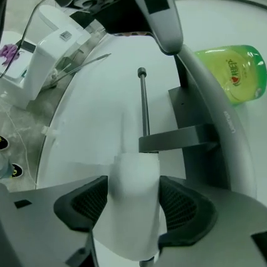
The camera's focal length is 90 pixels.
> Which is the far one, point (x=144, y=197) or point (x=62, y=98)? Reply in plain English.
Point (x=62, y=98) is the farther one.
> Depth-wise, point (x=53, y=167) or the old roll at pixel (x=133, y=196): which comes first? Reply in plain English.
The old roll at pixel (x=133, y=196) is nearer.
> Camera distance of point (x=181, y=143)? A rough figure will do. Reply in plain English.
The depth is 8 centimetres.
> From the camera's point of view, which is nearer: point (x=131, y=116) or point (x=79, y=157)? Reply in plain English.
Should be point (x=131, y=116).
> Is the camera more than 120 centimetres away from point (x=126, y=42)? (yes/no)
no
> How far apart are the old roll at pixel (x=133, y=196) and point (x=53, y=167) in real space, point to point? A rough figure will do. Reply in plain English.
I'd say 53 centimetres.
